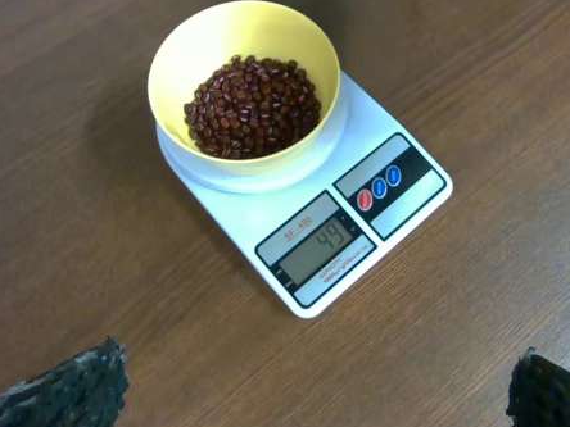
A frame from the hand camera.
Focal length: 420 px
Moving straight along its axis, the tool tip reaches the level of the beans @ <253, 107> after 0.23 m.
You point straight at the beans @ <253, 107> after moving 0.05 m to the left and 0.02 m up.
From the hand's current position, the scale @ <407, 213> is to the right.
In the gripper frame, the bowl @ <189, 53>'s up/down displacement from the approach line is 0.05 m up.
The fingertips would draw even with the bowl @ <189, 53> after a forward move of 0.24 m.
From the hand's current position, the bowl @ <189, 53> is to the left.
